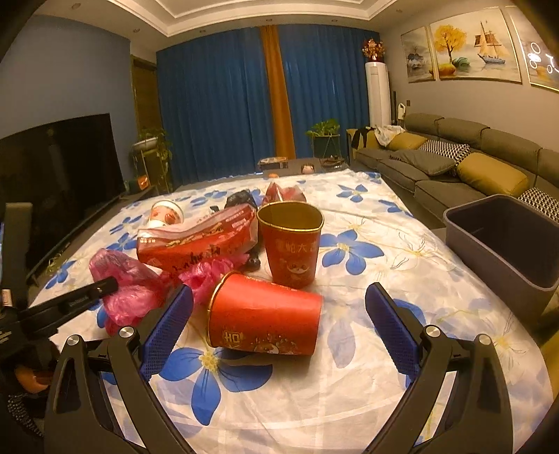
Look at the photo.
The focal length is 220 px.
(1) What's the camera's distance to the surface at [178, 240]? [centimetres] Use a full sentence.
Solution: Along the camera's viewing axis, the surface at [178, 240] is 23.3 centimetres out.
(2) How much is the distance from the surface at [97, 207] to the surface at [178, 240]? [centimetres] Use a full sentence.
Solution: The distance of the surface at [97, 207] from the surface at [178, 240] is about 174.6 centimetres.
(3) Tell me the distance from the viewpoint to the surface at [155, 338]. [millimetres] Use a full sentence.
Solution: Along the camera's viewing axis, the surface at [155, 338] is 65 millimetres out.
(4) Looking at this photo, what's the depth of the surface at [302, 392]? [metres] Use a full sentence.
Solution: The surface at [302, 392] is at a depth of 0.130 metres.
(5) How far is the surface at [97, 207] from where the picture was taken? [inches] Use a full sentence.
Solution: The surface at [97, 207] has a depth from the camera of 51.6 inches.
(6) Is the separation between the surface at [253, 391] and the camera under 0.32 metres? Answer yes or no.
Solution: Yes.
